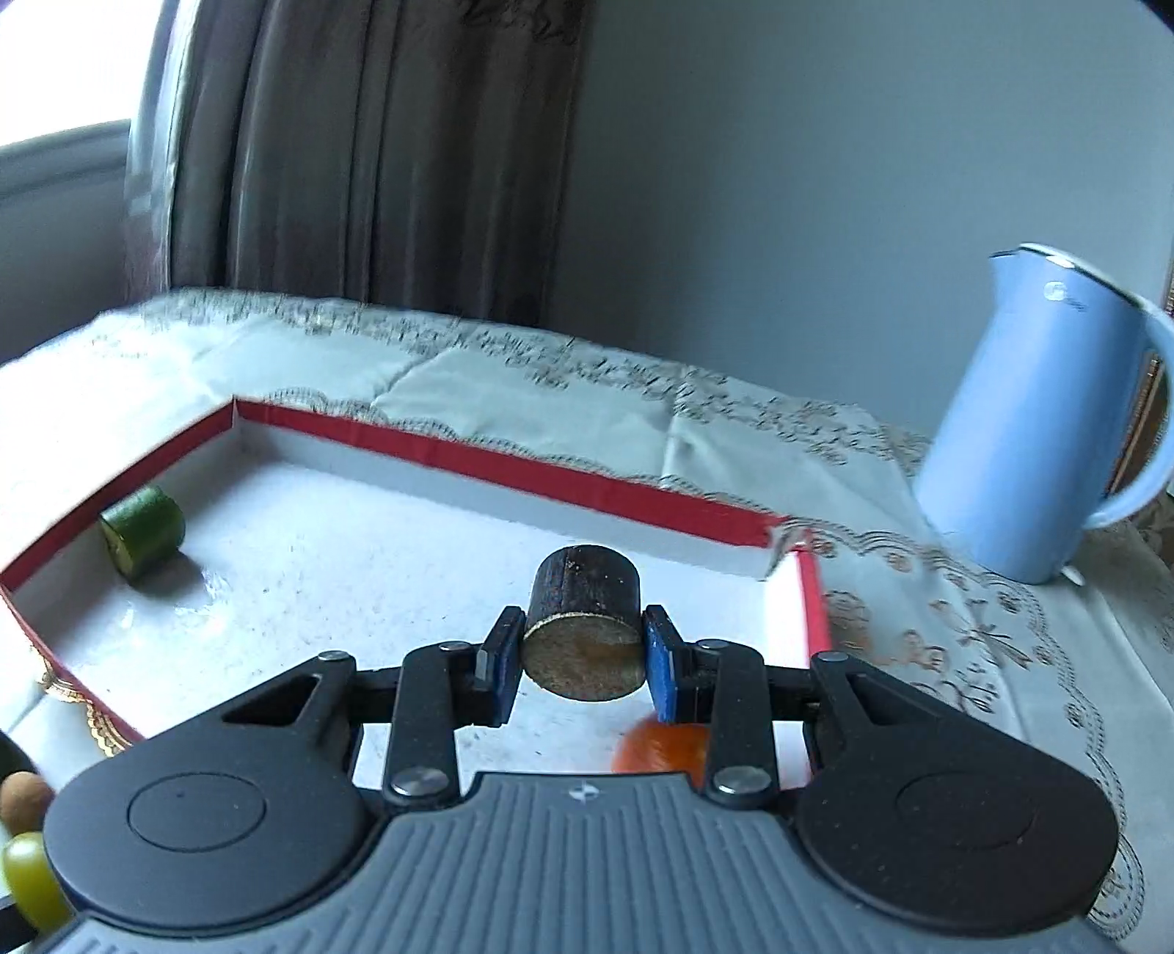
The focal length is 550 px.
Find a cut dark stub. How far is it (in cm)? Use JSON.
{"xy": [585, 643], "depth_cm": 12.3}
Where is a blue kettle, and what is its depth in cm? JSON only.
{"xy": [1017, 468], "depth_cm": 28.9}
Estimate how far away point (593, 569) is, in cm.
13.5
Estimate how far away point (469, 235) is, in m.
1.06
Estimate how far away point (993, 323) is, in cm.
31.2
